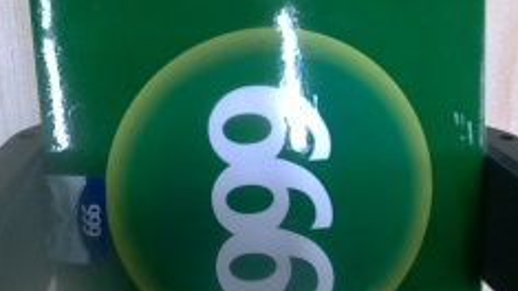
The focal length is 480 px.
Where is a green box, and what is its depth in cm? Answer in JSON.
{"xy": [261, 58], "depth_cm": 7.7}
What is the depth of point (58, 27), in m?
0.078
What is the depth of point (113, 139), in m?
0.079
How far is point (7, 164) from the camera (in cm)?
7.9
